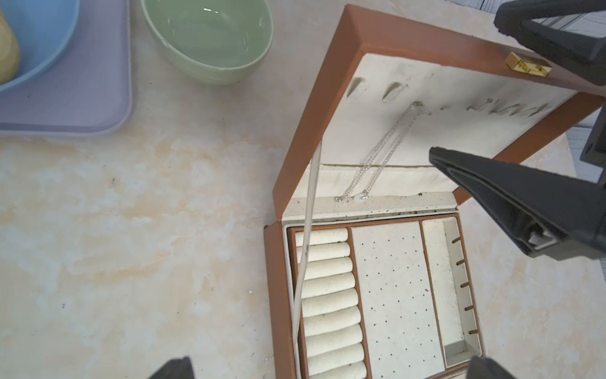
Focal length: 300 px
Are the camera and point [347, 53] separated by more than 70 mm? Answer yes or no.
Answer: Yes
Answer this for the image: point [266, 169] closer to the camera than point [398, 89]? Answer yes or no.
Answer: No
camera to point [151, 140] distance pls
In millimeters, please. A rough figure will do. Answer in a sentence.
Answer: Point [151, 140] sits about 293 mm away.
